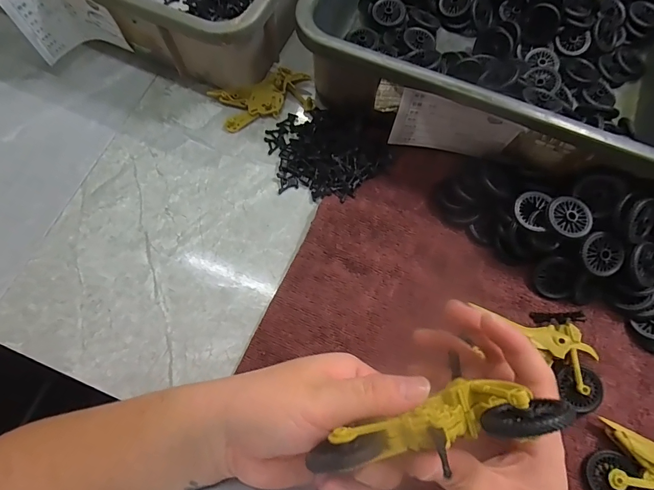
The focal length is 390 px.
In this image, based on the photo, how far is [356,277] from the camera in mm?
355

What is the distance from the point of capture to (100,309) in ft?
1.14

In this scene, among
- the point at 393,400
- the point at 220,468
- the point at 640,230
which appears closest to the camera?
the point at 393,400

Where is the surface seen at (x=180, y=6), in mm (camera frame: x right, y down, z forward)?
(-170, -276, 449)

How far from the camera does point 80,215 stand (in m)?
0.38

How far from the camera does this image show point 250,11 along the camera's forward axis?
33.2cm

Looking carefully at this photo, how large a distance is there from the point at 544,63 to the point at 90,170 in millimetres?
492

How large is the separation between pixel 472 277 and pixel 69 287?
36.6 cm

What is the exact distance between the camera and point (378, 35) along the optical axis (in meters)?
0.44

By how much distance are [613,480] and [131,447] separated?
34.3 cm

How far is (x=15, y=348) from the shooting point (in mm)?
337

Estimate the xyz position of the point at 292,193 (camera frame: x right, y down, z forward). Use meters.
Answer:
(-0.035, -0.051, 0.387)

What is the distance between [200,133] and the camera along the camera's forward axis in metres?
0.41

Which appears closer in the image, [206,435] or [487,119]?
[206,435]

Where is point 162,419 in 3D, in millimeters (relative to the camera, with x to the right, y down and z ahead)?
(-95, 100, 223)

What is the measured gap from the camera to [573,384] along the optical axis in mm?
316

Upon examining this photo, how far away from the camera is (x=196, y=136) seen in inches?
15.94

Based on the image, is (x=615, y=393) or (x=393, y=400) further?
(x=615, y=393)

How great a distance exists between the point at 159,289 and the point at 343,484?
0.798 feet

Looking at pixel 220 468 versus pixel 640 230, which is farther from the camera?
pixel 640 230

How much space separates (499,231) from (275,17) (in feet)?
0.96

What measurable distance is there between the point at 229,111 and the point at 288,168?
0.10 m

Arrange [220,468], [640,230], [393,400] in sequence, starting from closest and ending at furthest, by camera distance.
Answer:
[393,400], [220,468], [640,230]
